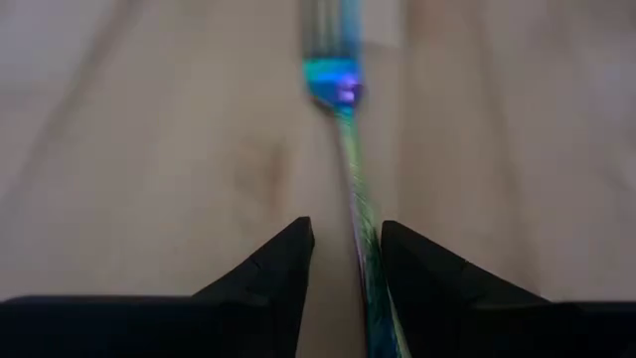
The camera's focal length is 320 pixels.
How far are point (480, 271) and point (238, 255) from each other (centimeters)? About 7.5 centimeters
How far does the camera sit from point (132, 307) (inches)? About 1.4 inches
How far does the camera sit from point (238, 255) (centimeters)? About 11.1 centimeters
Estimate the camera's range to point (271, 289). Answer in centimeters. About 6.2 centimeters
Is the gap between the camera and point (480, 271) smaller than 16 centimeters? Yes
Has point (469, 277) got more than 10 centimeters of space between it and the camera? No
